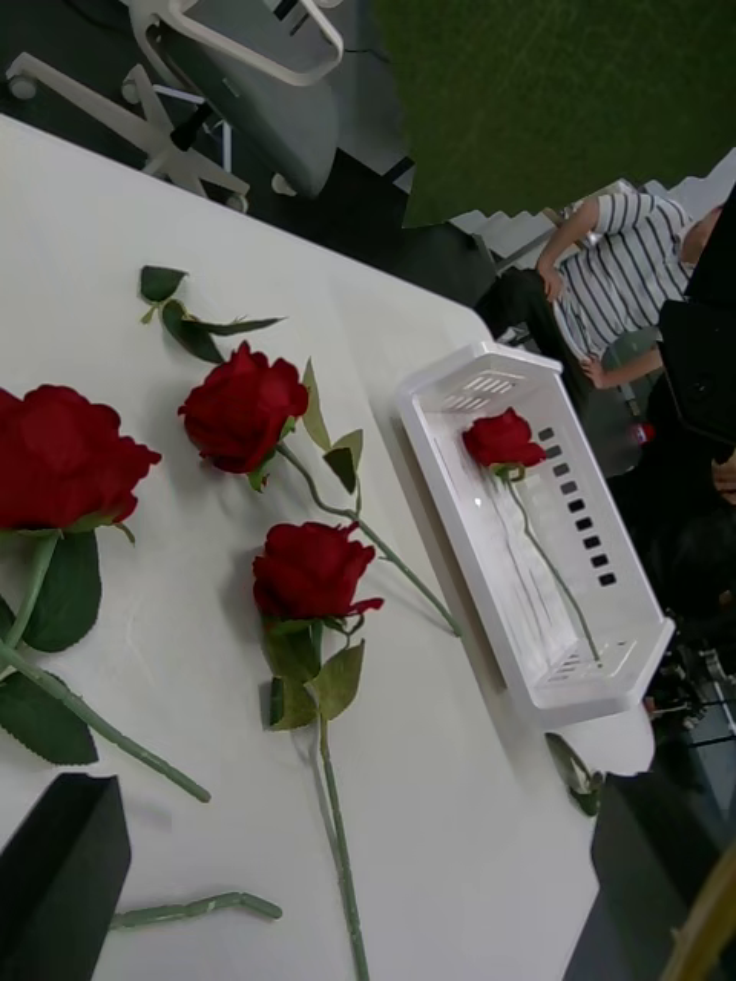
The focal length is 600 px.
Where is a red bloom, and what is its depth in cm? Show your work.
Location: (52, 454)
Edge pixels: (80, 396), (80, 517)
Span in the image = 517 - 396 = 121 px
Physical span ≈ 5.4 cm
Distance from the camera = focal length × physical span / span in the image = 600 × 5.4 / 121 = 26.8 cm
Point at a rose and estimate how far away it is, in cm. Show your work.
Location: (313, 570)
Edge pixels: (253, 570), (364, 570)
Span in the image = 364 - 253 = 111 px
Physical span ≈ 7.1 cm
Distance from the camera = focal length × physical span / span in the image = 600 × 7.1 / 111 = 38.4 cm
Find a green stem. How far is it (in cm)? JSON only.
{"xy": [390, 554], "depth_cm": 51.8}
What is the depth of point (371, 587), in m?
0.498
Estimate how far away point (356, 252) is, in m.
2.476
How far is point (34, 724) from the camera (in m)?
0.267
